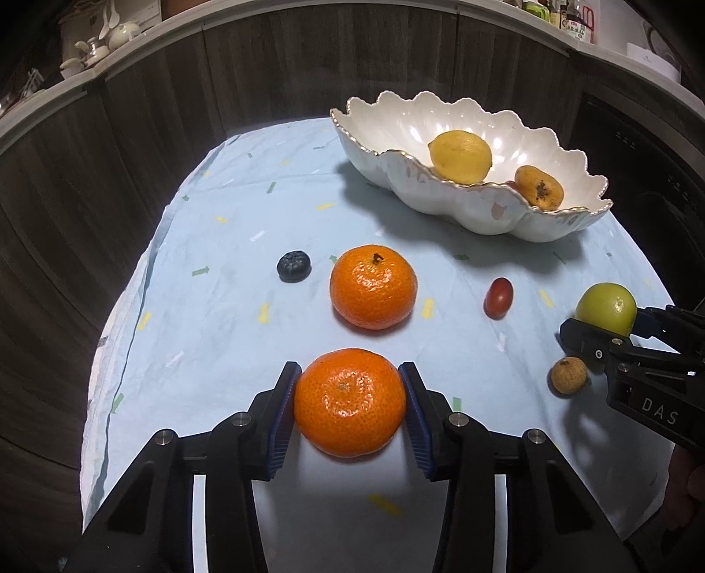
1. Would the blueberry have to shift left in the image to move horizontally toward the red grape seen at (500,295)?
No
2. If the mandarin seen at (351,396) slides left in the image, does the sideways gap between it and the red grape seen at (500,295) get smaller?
No
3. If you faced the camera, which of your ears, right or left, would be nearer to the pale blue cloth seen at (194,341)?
Right
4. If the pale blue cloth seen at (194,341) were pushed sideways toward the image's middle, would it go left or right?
Right
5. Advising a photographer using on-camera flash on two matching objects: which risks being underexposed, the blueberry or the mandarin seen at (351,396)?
The blueberry
